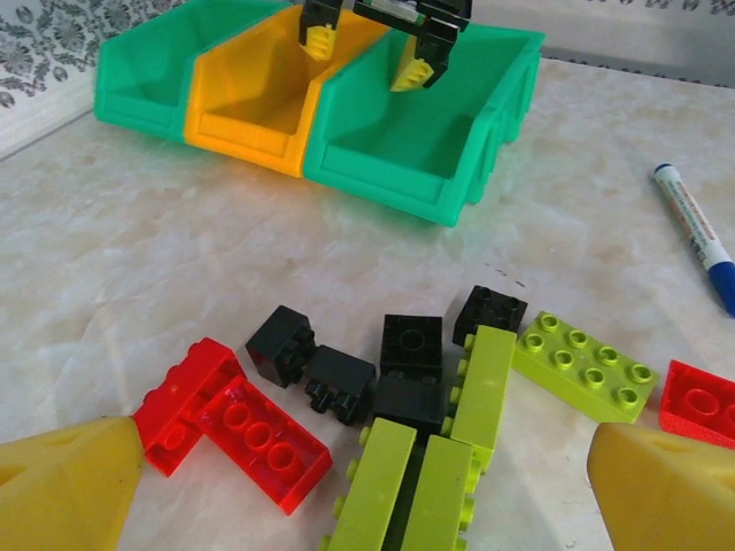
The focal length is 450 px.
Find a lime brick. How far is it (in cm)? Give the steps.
Position in the image: (601, 381)
Endpoints: (565, 401), (599, 341)
Span in the image = √((599 − 565)² + (401 − 341)²) = 69 px
True span ≈ 3.6 cm
Depth = focal length × true span / span in the image = 450 × 3.6 / 69 = 23.5 cm
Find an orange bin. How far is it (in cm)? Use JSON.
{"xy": [256, 85], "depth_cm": 41.6}
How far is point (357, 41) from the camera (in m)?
0.418
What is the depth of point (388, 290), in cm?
29.3
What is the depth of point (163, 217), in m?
0.361
